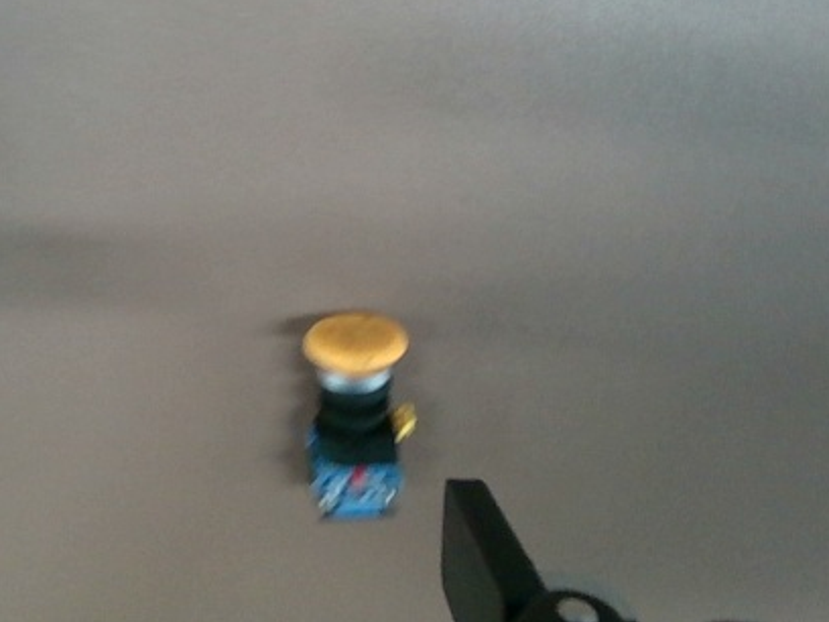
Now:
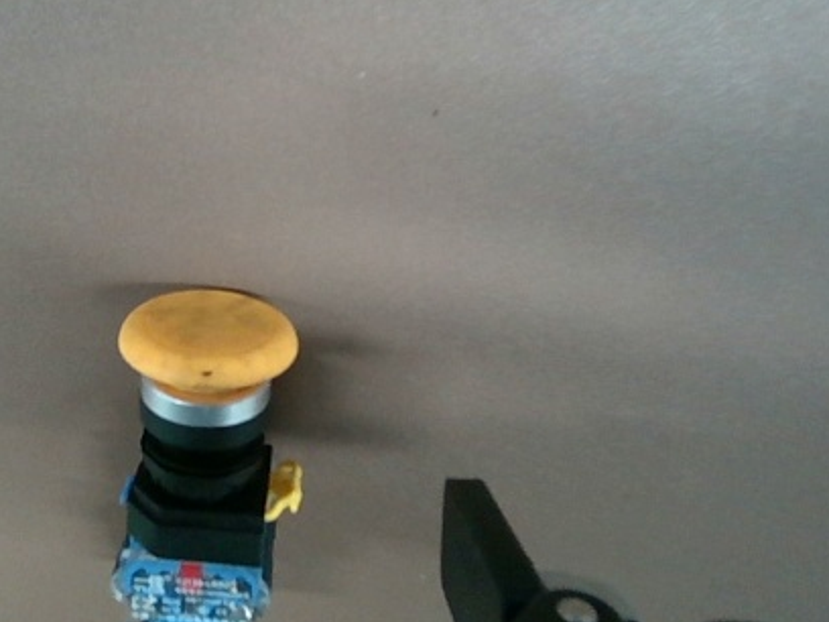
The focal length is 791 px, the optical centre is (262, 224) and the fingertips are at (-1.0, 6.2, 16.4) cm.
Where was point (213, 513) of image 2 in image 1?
[366, 439]
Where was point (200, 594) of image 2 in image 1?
[363, 487]
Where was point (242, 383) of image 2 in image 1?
[374, 367]
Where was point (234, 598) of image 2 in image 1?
[383, 487]
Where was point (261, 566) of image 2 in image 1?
[397, 464]
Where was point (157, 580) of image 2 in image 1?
[338, 483]
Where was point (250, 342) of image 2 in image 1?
[377, 344]
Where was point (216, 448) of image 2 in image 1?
[361, 405]
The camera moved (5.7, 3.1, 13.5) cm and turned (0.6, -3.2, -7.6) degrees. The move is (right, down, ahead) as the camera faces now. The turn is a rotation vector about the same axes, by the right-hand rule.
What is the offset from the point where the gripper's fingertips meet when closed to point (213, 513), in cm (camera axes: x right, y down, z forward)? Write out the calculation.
In image 1: (366, 439)
Lens distortion: small
Corrected for the turn = (366, 439) rotated by (-0.6, 3.2, 7.6) degrees = (381, 465)
Disparity in x = 381 - 213 = 168 px
Pixels from centre = 381 - 262 = 119 px
Depth = (focal length * move right - pixels from centre * move ahead) / disparity = (791 * 5.7 - 119 * 13.5) / 168 = (4508.7 - 1606.5) / 168 = 2902.2 / 168 = 17.3 cm
Right of the camera = (x - centre x) * depth / focal length = (213 - 262) * 17.3 / 791 = -1.1 cm
Down from the camera = (y - centre y) * depth / focal length = (513 - 224) * 17.3 / 791 = 6.3 cm
From the fingertips = (right, down, depth) - fingertips = (-1.1, 6.3, 17.3) - (-1.0, 6.2, 16.4) = (-0.1, 0.1, 0.9) cm
Between the fingers? maybe
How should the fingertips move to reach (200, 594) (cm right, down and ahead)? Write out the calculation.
In image 1: (363, 487)
Lens distortion: small
Corrected for the turn = (363, 487) rotated by (-0.6, 3.2, 7.6) degrees = (372, 512)
Disparity in x = 372 - 200 = 172 px
Pixels from centre = 372 - 262 = 110 px
Depth = (focal length * move right - pixels from centre * move ahead) / disparity = (791 * 5.7 - 110 * 13.5) / 172 = (4508.7 - 1485) / 172 = 3023.7 / 172 = 17.6 cm
Right of the camera = (x - centre x) * depth / focal length = (200 - 262) * 17.6 / 791 = -1.4 cm
Down from the camera = (y - centre y) * depth / focal length = (594 - 224) * 17.6 / 791 = 8.2 cm
From the fingertips = (right, down, depth) - fingertips = (-1.4, 8.2, 17.6) - (-1.0, 6.2, 16.4) = (-0.4, 2.0, 1.2) cm
Between the fingers? no
